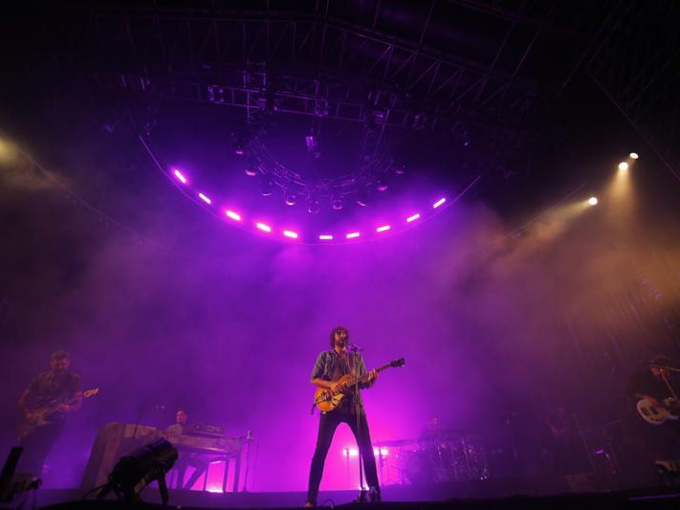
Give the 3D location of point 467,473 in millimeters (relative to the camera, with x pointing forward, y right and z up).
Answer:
(7118, 2579, -4417)

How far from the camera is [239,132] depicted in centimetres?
796

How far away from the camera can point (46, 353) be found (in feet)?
26.1

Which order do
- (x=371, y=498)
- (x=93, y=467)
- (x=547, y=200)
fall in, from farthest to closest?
(x=547, y=200)
(x=93, y=467)
(x=371, y=498)

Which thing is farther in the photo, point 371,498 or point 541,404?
point 541,404

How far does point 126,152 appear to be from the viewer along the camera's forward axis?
7.90 metres

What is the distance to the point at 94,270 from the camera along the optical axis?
9.09m

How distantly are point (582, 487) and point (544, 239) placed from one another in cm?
605

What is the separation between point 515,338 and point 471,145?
6.08 meters

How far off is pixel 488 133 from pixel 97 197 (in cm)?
911

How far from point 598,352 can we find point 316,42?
32.1 feet

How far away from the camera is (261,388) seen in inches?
422

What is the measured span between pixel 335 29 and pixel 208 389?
31.4 feet

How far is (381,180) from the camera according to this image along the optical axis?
9.31 meters

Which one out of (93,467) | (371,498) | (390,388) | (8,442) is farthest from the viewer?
(390,388)

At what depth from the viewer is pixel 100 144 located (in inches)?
296

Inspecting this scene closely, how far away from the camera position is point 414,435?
10.3 m

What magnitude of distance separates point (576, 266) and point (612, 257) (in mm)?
984

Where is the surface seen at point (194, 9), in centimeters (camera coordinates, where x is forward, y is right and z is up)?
(599, -245, 415)

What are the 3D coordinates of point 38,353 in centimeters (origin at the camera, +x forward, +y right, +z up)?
(783, -662, -217)

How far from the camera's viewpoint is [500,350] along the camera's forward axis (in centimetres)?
1071

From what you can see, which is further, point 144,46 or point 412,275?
point 412,275
